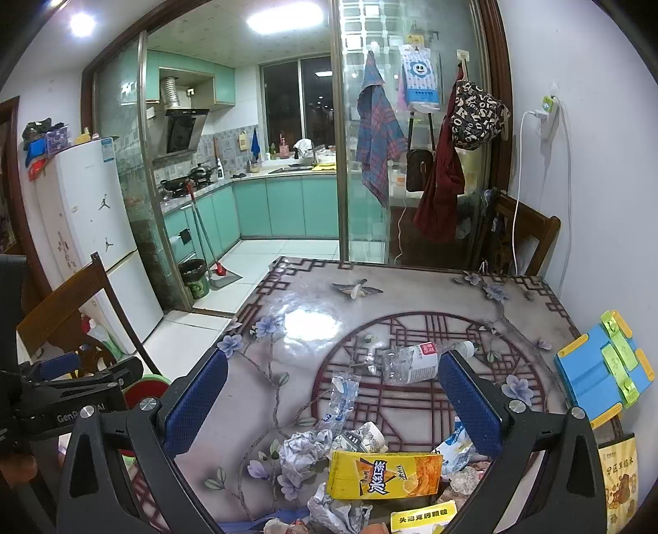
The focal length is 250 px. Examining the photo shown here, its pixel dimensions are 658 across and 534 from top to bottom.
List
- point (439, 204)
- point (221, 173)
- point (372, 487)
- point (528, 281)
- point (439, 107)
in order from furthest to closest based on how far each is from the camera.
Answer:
point (221, 173) → point (439, 204) → point (439, 107) → point (528, 281) → point (372, 487)

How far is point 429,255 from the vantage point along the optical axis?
1170 millimetres

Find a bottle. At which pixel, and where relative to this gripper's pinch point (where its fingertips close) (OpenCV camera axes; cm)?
[419,361], offset (13.9, 9.4, 23.4)

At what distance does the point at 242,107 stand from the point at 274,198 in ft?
4.630

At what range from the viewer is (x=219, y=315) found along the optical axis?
173.3 cm

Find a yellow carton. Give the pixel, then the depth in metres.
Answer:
(384, 474), 0.209 metres

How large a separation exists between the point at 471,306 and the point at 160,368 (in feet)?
5.479

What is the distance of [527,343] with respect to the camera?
1.383 feet

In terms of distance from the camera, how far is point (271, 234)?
9.482ft

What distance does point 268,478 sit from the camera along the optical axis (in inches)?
10.14

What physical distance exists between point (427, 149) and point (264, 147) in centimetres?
256.2

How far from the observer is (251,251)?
2.653 m

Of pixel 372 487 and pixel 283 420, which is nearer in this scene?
pixel 372 487

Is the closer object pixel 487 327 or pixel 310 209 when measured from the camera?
pixel 487 327

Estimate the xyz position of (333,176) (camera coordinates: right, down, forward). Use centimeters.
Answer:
(3.7, -103.3, 243.2)

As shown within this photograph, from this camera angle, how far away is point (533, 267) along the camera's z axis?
0.640 m

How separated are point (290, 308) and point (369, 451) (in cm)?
38.7

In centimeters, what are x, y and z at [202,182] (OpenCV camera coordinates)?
(-138.2, -104.5, 238.2)

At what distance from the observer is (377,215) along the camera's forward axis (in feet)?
3.924
